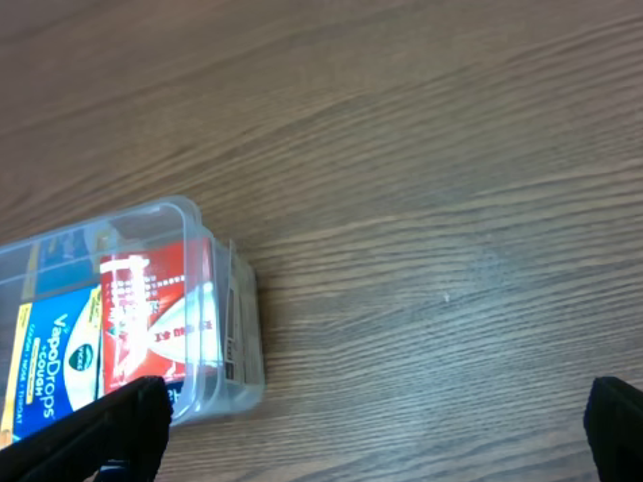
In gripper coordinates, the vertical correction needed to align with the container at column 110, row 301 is 3.1 in down.
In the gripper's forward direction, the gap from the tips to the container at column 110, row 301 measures 6.4 in.
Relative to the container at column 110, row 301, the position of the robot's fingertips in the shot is lower.
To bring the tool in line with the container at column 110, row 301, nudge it left.
